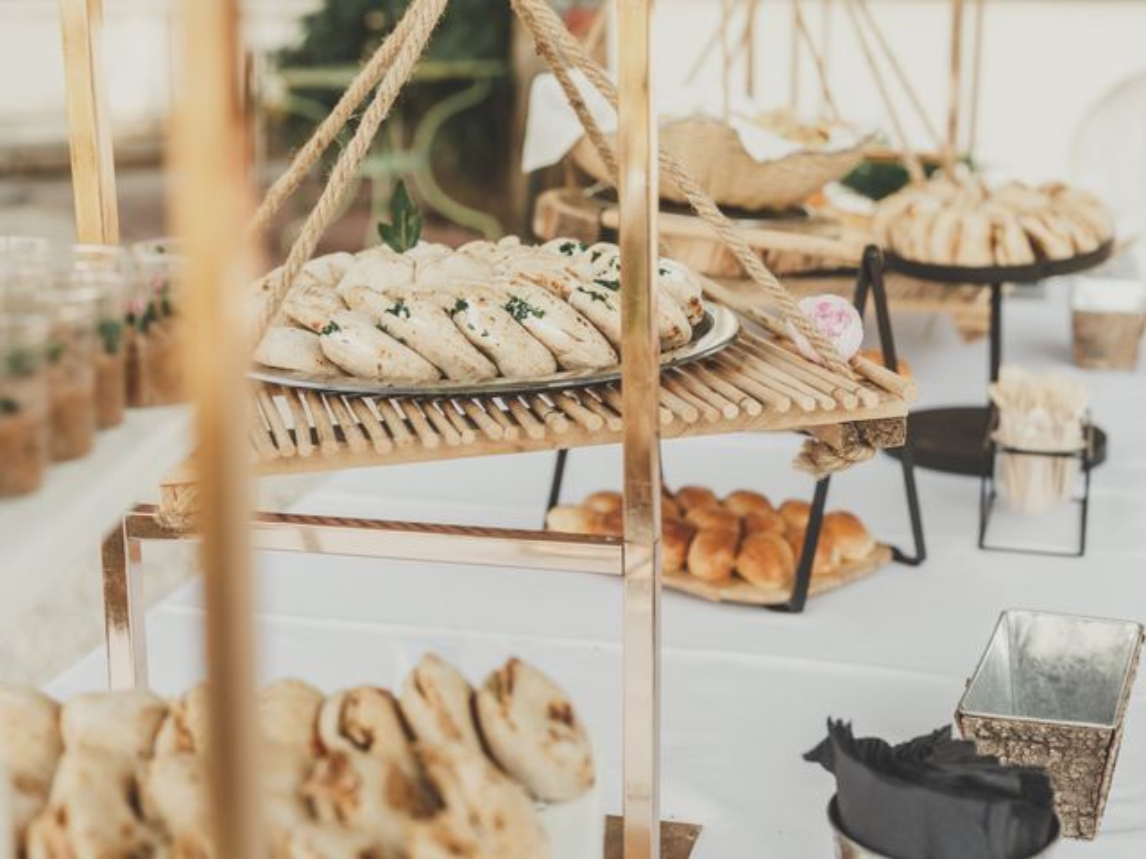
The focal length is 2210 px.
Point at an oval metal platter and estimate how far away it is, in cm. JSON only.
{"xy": [688, 353], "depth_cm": 168.6}
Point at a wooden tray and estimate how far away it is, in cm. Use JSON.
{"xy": [778, 593], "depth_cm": 212.2}
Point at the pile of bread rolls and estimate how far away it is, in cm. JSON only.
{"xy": [729, 534], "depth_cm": 216.8}
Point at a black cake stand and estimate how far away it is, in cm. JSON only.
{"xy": [973, 423], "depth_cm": 266.1}
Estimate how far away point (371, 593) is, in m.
2.182
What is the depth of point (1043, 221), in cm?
245.8
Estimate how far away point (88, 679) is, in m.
1.965
